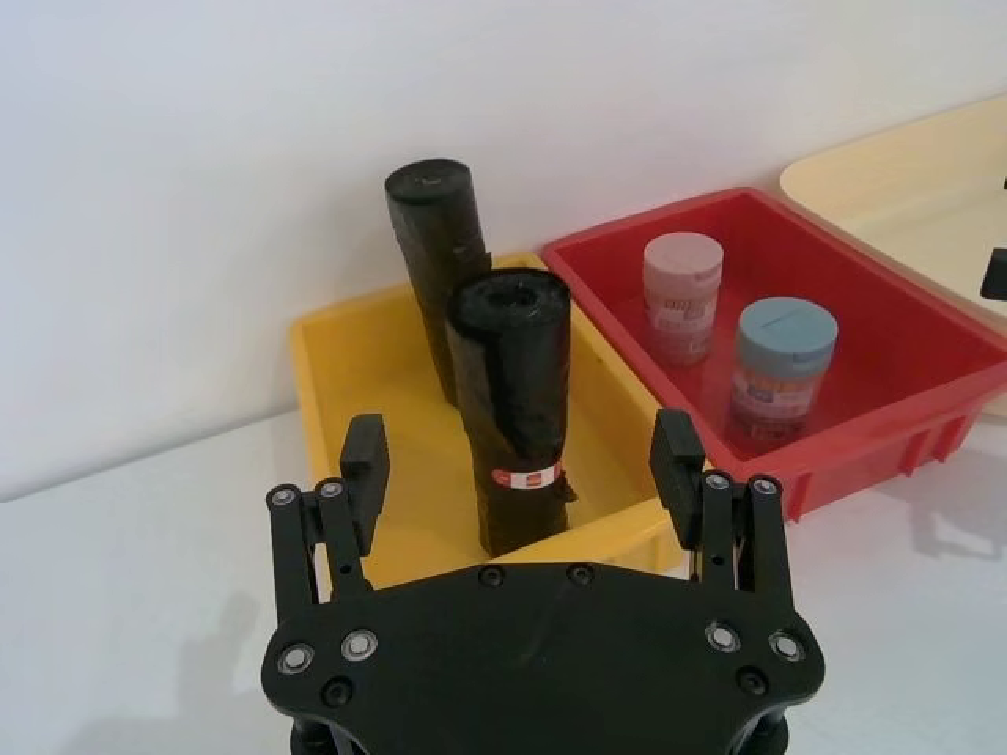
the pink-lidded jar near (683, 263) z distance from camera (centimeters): 38.5
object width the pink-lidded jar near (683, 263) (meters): 0.045
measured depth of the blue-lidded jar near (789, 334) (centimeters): 32.3
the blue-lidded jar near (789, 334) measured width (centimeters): 4.2
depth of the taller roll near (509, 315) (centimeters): 23.4
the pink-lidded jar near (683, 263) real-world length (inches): 3.5
